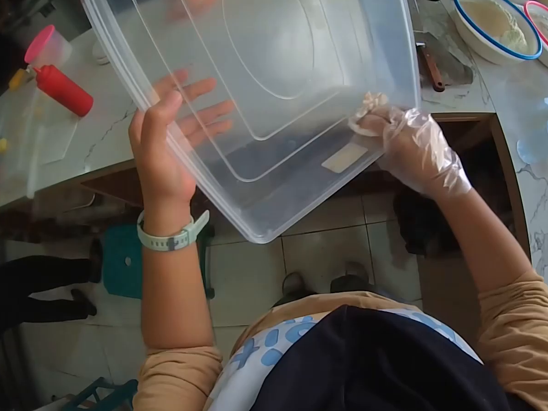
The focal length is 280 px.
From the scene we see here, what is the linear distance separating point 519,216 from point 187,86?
64.5cm

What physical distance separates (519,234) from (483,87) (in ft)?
1.15

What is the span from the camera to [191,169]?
0.761 feet

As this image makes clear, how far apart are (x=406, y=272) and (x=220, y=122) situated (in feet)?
3.67

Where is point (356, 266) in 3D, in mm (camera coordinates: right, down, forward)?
(362, 273, 1199)

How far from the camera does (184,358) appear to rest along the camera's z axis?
26.8 cm

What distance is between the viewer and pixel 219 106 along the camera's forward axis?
276mm

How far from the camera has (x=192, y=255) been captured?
0.28m

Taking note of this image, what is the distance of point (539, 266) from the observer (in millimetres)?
388

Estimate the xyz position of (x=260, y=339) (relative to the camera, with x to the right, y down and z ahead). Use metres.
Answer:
(-0.016, 0.129, 0.251)

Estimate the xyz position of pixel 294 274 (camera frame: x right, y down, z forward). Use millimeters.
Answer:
(86, 301, 1202)

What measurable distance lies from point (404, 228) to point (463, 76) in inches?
22.83

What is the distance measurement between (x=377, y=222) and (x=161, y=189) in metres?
1.15

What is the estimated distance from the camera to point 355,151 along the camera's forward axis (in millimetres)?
341

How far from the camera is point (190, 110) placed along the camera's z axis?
267mm

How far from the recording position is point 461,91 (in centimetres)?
48.8

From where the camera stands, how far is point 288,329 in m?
0.26
